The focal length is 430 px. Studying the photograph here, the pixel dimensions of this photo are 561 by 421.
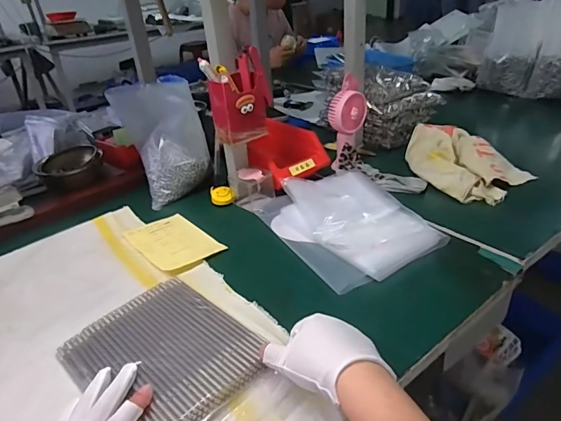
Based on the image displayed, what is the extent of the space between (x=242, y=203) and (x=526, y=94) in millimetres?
903

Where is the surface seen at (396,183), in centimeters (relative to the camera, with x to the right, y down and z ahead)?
(20.3, -4.8, 74.7)

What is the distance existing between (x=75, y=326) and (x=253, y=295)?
0.225 meters

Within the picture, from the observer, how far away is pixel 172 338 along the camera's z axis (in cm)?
47.0

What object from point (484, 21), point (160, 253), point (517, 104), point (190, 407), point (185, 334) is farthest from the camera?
point (484, 21)

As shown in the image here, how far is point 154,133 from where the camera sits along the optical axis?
784mm

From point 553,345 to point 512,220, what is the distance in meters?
0.497

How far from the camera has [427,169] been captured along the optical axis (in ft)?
2.455

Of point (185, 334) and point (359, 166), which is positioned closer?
point (185, 334)

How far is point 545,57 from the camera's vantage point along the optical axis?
1.134m

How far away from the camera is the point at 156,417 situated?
1.263 feet

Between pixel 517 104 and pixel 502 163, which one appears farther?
pixel 517 104

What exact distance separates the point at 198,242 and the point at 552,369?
4.657 feet

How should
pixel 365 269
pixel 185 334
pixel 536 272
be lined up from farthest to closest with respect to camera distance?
pixel 536 272, pixel 365 269, pixel 185 334

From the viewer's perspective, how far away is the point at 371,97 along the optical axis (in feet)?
2.852

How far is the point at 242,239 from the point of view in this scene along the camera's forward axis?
2.158 feet

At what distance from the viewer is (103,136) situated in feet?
3.264

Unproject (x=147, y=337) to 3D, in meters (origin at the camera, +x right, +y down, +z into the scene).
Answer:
(-0.149, 0.142, 0.477)

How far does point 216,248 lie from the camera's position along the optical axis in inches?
25.44

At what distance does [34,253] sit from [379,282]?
53.8 centimetres

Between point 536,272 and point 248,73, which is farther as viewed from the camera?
point 536,272

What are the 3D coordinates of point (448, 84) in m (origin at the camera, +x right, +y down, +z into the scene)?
(0.504, -0.379, 1.282)

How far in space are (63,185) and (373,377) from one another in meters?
0.690
